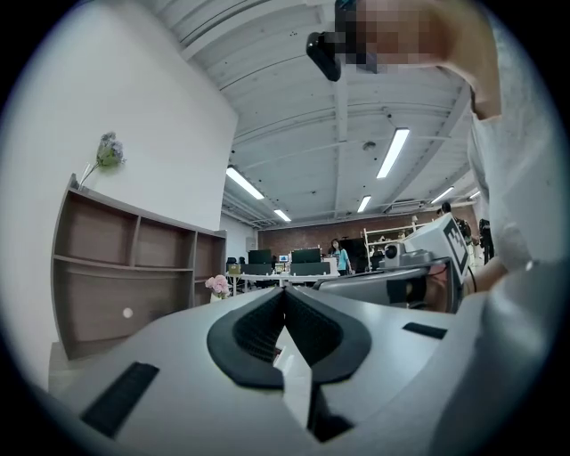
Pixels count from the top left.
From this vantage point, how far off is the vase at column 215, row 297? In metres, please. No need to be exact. approximately 0.65 metres
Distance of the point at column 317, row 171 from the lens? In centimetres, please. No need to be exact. approximately 274 centimetres
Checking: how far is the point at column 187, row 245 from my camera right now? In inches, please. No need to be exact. approximately 26 inches
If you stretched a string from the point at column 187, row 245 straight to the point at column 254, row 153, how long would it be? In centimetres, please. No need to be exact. approximately 204 centimetres
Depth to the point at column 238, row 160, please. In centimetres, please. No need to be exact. approximately 231 centimetres
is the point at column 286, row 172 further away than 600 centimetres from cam no
